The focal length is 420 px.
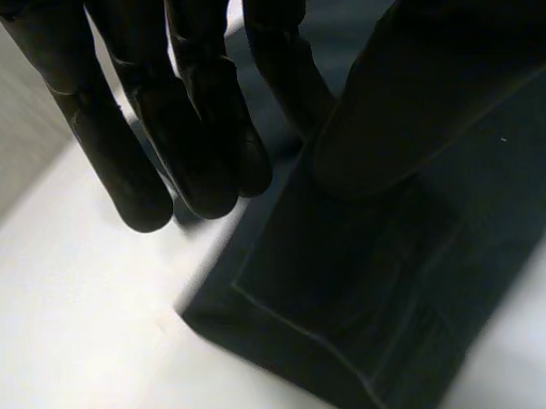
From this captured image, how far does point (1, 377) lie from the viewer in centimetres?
35.3

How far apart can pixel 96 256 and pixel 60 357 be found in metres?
0.102

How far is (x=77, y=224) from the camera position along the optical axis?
18.55 inches

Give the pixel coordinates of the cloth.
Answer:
[373, 285]

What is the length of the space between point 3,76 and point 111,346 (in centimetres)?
53.5

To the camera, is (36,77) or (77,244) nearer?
(77,244)

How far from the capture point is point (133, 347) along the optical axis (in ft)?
0.946

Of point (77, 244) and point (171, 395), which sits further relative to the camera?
point (77, 244)

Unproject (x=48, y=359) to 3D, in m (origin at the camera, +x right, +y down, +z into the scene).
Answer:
(-0.186, 0.129, 0.333)

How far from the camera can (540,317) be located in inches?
7.42

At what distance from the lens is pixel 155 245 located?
354mm

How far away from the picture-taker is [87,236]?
0.437 meters

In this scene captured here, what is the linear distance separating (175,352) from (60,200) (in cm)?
38.6

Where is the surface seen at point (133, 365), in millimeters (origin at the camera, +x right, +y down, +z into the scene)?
(-95, 110, 276)

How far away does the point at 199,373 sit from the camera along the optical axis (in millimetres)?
245

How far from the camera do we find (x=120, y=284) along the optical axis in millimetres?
345

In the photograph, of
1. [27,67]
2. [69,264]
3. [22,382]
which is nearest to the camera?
[22,382]

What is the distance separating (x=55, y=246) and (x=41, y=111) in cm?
31.3
